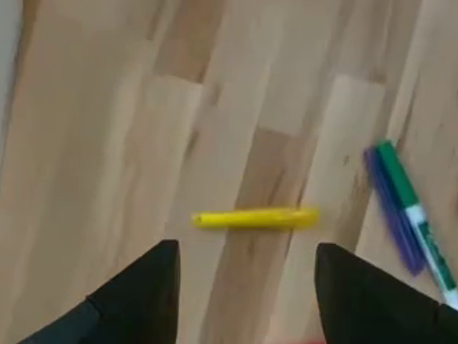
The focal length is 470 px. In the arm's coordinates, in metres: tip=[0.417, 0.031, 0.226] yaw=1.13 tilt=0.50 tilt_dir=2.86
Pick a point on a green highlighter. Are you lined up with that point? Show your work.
Green highlighter: at (400, 179)
Spot straight below the gripper: (256, 259)
Offset right in the picture: about 0.095 m
Offset up in the picture: about 0.052 m
Picture right, in the arm's axes = (cos(yaw), sin(yaw)) = (cos(1.13), sin(1.13)) = (0.427, 0.904)
Picture up, in the arm's axes = (-sin(yaw), cos(yaw)) = (-0.904, 0.427)
Move = offset right * picture right + offset up * picture up = 0.095 * (0.427, 0.904) + 0.052 * (-0.904, 0.427) = (-0.006, 0.108) m
Goal = tip + move = (0.417, 0.031) + (-0.006, 0.108) = (0.411, 0.139) m
Length of the move = sqrt((-0.006)^2 + 0.108^2) = 0.108 m
Lined up (within 0.02 m)? 0.108 >= 0.02, so no
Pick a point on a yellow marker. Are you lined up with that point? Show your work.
Yellow marker: at (254, 218)
Spot straight below the gripper: (256, 259)
Offset right in the picture: about -0.001 m
Offset up in the picture: about 0.028 m
Picture right, in the arm's axes = (cos(yaw), sin(yaw)) = (cos(1.13), sin(1.13)) = (0.427, 0.904)
Picture up, in the arm's axes = (-sin(yaw), cos(yaw)) = (-0.904, 0.427)
Move = offset right * picture right + offset up * picture up = -0.001 * (0.427, 0.904) + 0.028 * (-0.904, 0.427) = (-0.026, 0.011) m
Goal = tip + move = (0.417, 0.031) + (-0.026, 0.011) = (0.391, 0.042) m
Length of the move = sqrt((-0.026)^2 + 0.011^2) = 0.028 m
Lined up (within 0.02 m)? 0.028 >= 0.02, so no
